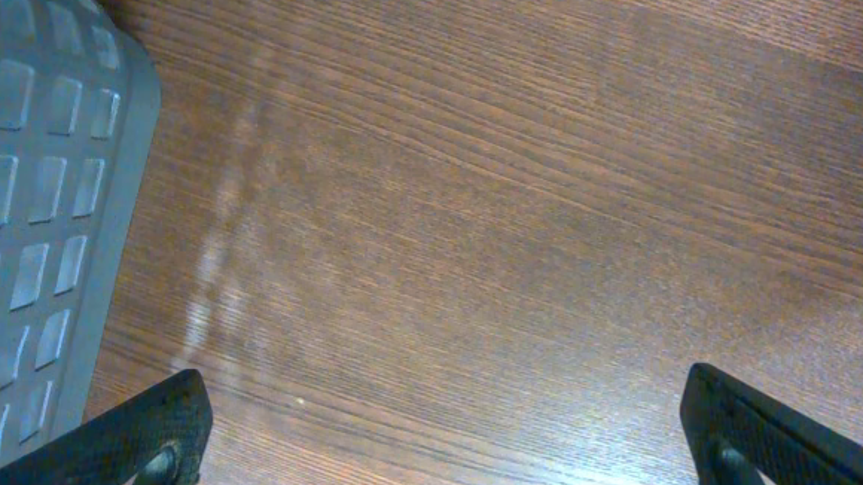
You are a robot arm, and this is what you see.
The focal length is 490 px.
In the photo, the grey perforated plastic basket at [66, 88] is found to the left of the gripper.
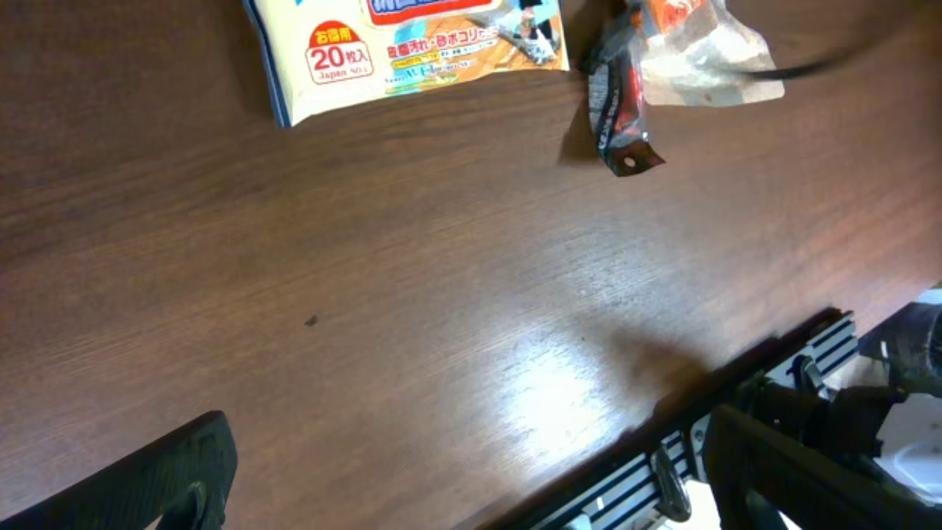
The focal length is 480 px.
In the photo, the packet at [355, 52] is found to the left of the gripper.
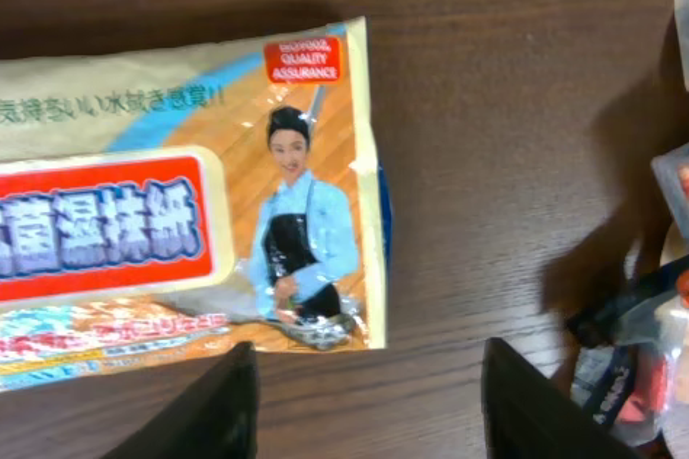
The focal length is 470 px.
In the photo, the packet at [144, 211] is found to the left of the gripper.
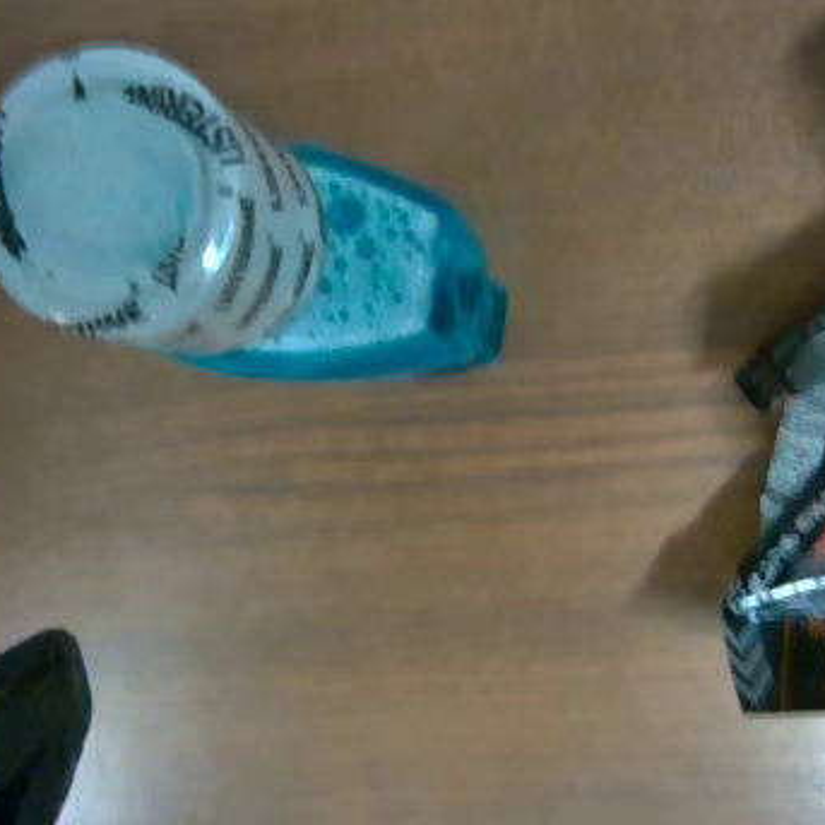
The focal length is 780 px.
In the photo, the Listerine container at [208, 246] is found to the left of the gripper.
